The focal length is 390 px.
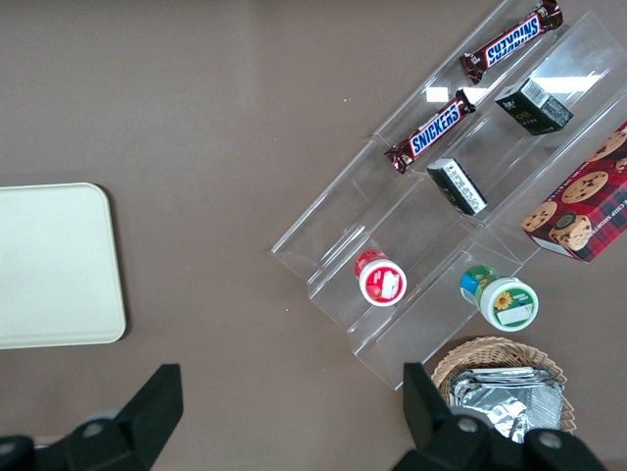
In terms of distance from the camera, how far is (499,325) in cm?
39.3

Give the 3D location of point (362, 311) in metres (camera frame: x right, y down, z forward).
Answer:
(0.065, 0.118, 0.582)

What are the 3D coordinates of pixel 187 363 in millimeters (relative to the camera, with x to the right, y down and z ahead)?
(-218, 217, 645)

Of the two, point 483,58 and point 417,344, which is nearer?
point 483,58

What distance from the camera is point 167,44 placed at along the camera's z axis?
21.87 inches

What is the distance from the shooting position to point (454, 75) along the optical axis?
0.555m

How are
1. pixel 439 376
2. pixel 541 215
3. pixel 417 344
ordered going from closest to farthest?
pixel 541 215, pixel 417 344, pixel 439 376

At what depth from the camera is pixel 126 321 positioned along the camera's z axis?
0.622 metres

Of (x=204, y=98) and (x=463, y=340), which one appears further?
(x=463, y=340)

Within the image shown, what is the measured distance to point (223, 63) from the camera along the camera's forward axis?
0.560 m

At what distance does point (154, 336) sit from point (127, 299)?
0.071 m

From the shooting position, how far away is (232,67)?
1.838 feet

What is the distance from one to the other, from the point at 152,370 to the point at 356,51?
2.005 ft

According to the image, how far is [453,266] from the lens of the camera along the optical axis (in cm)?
50.7

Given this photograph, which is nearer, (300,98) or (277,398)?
(300,98)

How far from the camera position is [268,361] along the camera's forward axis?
0.629 m

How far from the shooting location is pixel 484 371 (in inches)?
23.01

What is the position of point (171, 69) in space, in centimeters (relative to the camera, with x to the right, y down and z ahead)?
(-21.2, -23.5, 56.1)

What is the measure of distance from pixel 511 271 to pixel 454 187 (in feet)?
0.476

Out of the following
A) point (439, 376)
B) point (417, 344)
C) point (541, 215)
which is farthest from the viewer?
point (439, 376)

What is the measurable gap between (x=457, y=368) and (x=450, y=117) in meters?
0.378

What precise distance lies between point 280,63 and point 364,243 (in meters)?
0.286

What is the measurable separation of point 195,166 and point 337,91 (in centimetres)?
23.7
